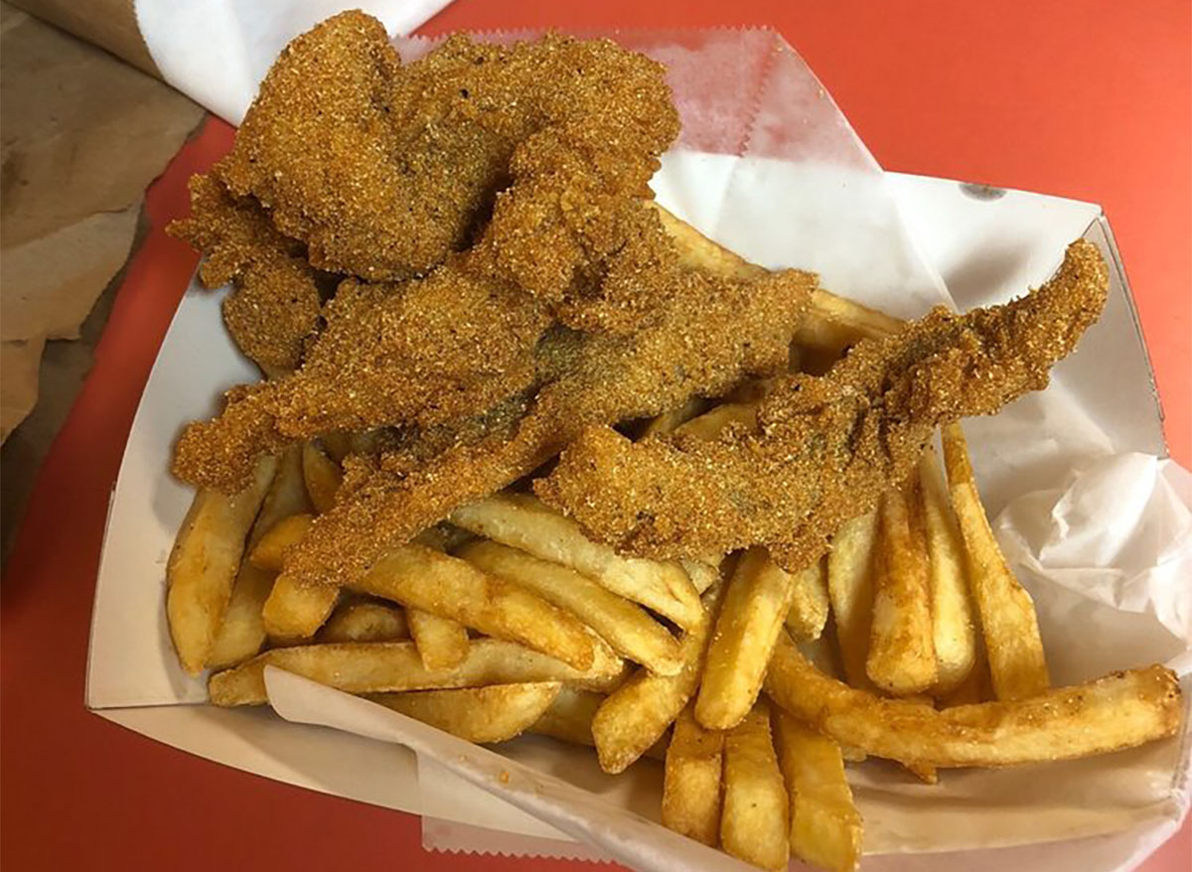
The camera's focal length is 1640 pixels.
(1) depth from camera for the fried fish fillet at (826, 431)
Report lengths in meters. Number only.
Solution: 0.352
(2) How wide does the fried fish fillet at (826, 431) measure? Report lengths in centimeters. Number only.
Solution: 3.1
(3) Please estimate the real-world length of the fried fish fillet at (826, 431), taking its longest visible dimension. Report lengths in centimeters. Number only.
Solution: 11.9
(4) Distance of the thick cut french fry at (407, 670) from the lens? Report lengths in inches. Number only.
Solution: 14.1
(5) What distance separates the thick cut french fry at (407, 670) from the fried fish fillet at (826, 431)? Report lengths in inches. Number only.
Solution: 4.1
